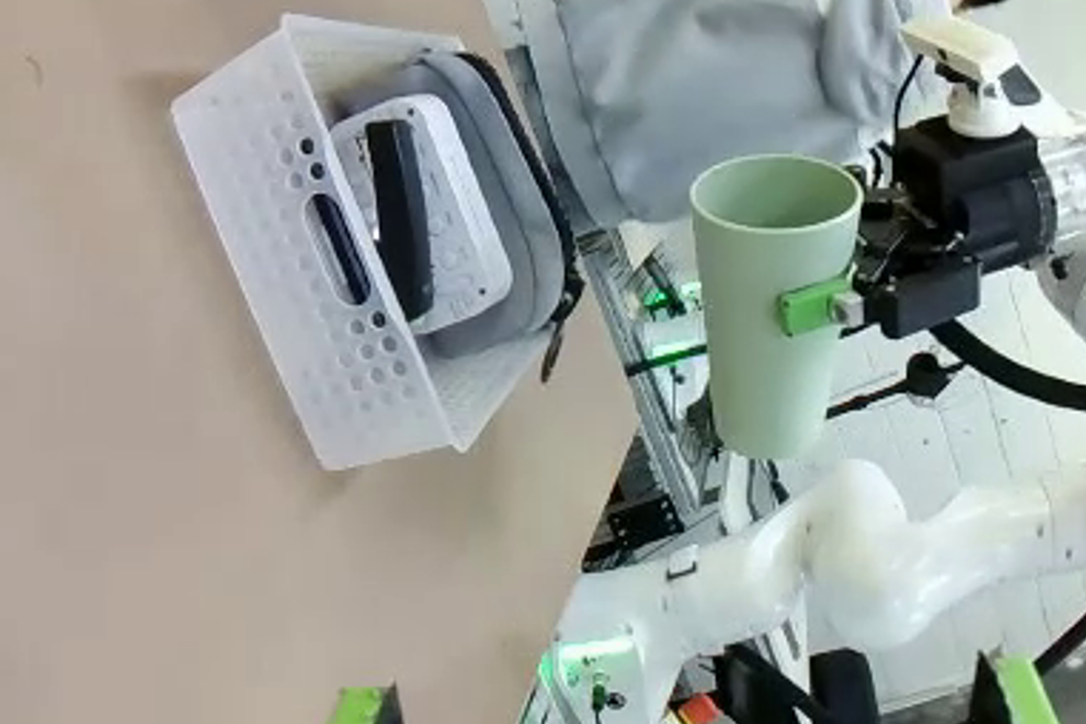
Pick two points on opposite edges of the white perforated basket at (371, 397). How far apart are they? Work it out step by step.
True size: about 20.8 cm
Edges: (298, 17), (421, 450)
Apparent size = sqrt((421 - 298)^2 + (450 - 17)^2) = 450 px
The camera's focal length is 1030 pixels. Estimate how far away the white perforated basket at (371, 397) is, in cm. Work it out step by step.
Distance from the camera = focal length * true size / apparent size = 1030 * 20.8 / 450 = 47.6 cm
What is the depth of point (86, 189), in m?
0.37
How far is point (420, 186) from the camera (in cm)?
56.9
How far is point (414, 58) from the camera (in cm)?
62.8
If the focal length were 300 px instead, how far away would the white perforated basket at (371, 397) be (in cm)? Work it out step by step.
Distance from the camera = focal length * true size / apparent size = 300 * 20.8 / 450 = 13.9 cm
